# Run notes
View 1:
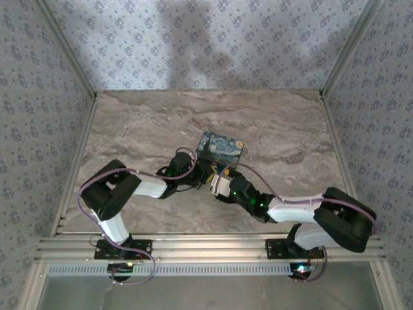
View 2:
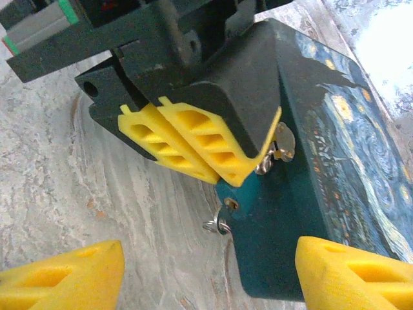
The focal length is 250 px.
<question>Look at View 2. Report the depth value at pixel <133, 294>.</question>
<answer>12.9 centimeters</answer>
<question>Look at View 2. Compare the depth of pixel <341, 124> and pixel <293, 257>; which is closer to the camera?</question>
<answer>pixel <293, 257></answer>
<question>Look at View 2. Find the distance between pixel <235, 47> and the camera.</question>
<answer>7.9 centimeters</answer>
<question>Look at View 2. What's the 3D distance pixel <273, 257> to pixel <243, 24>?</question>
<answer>11.6 centimeters</answer>
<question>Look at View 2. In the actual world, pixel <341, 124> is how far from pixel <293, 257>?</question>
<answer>9.1 centimeters</answer>
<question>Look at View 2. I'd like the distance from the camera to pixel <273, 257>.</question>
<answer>13.8 centimeters</answer>
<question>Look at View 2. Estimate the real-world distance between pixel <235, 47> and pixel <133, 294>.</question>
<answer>12.5 centimeters</answer>
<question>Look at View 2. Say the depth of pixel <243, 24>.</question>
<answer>9.0 centimeters</answer>
